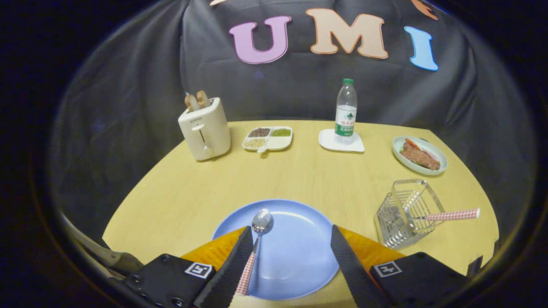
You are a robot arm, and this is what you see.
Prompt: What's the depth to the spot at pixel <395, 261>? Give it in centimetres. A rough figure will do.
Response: 5cm.

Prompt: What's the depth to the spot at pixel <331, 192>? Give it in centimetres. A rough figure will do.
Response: 33cm.

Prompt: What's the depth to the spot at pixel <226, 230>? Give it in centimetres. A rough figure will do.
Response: 26cm.

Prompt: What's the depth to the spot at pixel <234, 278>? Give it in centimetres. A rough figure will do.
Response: 8cm.

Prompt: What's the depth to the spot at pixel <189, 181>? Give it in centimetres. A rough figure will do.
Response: 42cm.

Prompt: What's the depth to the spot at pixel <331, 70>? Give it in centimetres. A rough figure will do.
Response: 57cm.

